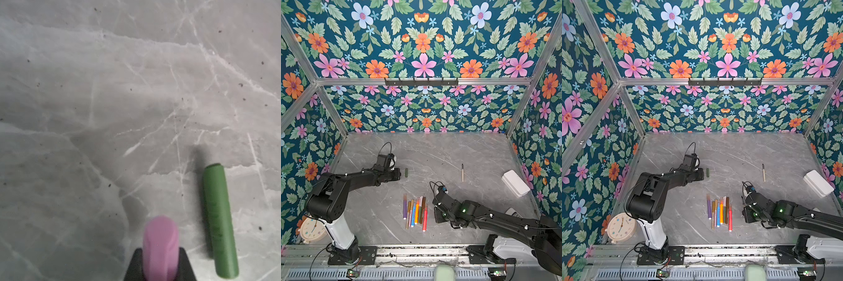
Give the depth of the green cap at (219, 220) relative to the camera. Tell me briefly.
Looks like 4.3 in.
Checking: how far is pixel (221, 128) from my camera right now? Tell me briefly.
Its depth is about 5.3 in.
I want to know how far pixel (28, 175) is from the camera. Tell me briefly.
Depth: 4.3 in.
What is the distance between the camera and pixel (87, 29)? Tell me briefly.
4.9 in from the camera.
